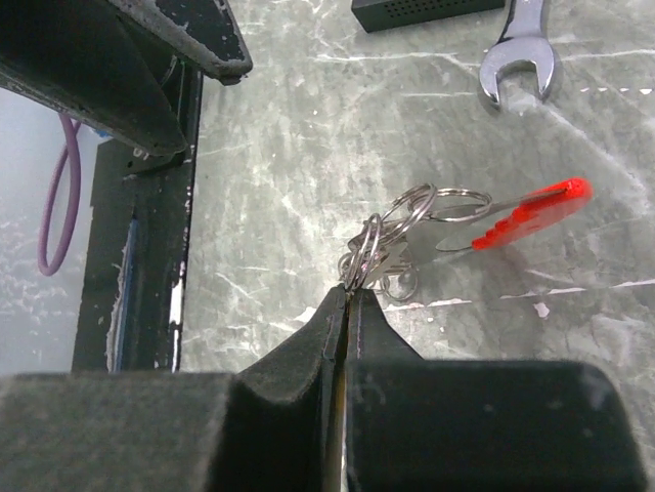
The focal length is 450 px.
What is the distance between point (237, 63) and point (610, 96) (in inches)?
8.32

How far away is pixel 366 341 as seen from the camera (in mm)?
94

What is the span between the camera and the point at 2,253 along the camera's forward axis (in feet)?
1.64

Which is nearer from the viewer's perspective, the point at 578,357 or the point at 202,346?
the point at 578,357

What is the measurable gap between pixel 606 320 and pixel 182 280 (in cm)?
29.2

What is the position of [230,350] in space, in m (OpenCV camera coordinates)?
(-0.067, 0.072, 0.318)

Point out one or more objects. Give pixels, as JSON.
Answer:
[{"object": "keyring", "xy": [385, 245]}, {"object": "red strip", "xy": [534, 212]}]

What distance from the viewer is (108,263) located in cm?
40.1

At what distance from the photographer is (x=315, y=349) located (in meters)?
0.09

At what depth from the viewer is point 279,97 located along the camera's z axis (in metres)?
0.35

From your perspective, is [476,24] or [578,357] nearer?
[578,357]

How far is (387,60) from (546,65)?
109mm

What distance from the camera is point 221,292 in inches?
13.20

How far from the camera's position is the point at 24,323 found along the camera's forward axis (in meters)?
0.45

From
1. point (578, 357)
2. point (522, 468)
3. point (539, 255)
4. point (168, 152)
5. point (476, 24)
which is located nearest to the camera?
point (522, 468)

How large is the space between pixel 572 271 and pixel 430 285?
7.7cm

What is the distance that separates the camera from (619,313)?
0.20 metres

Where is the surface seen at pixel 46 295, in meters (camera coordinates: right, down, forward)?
(-0.261, 0.046, 0.440)
